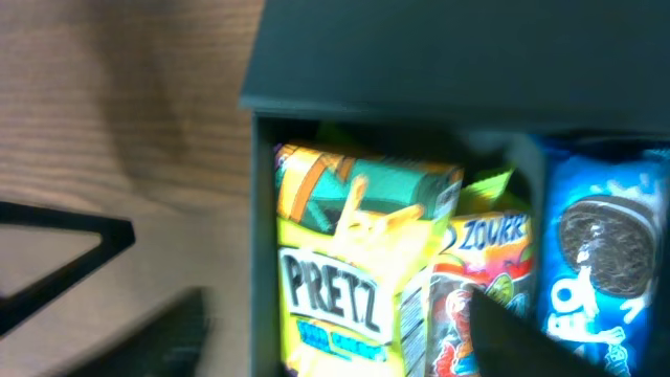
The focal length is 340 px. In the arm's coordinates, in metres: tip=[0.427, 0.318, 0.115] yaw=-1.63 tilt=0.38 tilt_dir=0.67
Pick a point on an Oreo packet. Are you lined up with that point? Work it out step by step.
Oreo packet: at (605, 205)
Spot straight below the gripper: (365, 249)
Offset right in the image ≈ 0.099 m
Offset up in the image ≈ 0.020 m
Image right, in the arm's axes = (cos(yaw), sin(yaw)) = (cos(-1.63), sin(-1.63)) = (-0.059, -0.998)
Image up, in the arm's axes = (-sin(yaw), cos(yaw)) = (0.998, -0.059)
Move = offset right × image right + offset up × image up = 0.099 × (-0.059, -0.998) + 0.020 × (0.998, -0.059) = (0.014, -0.100) m
Target = tip + move = (0.427, 0.318) + (0.014, -0.100) = (0.441, 0.218) m
Length of the move = √(0.014² + (-0.100)²) = 0.101 m
Lined up (within 0.02 m)? 0.101 ≥ 0.02, so no
